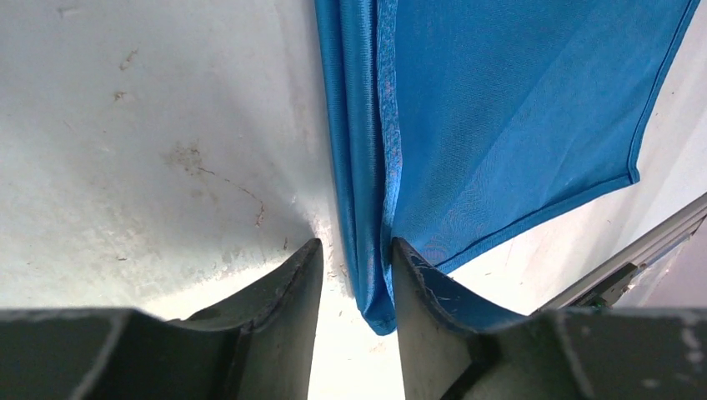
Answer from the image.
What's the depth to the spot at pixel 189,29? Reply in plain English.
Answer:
The distance from the camera to the spot at pixel 189,29 is 0.091 metres.
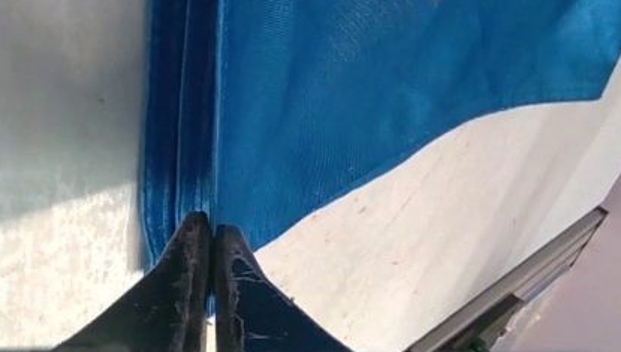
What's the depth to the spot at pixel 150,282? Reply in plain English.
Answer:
The distance from the camera to the spot at pixel 150,282 is 0.101 metres.
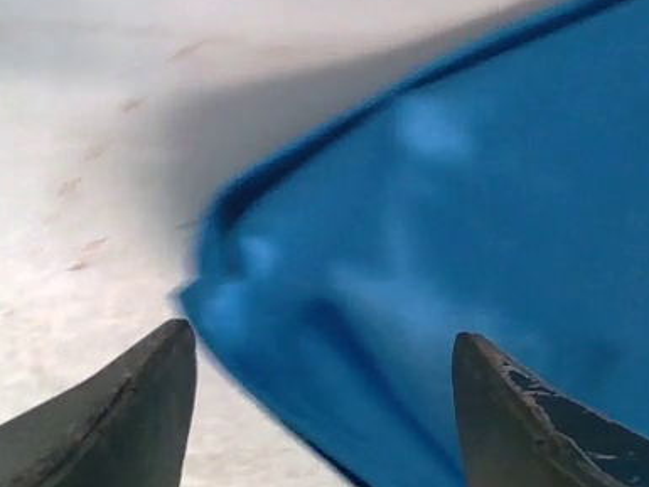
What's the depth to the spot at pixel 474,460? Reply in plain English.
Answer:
The distance from the camera to the spot at pixel 474,460 is 0.125 metres.
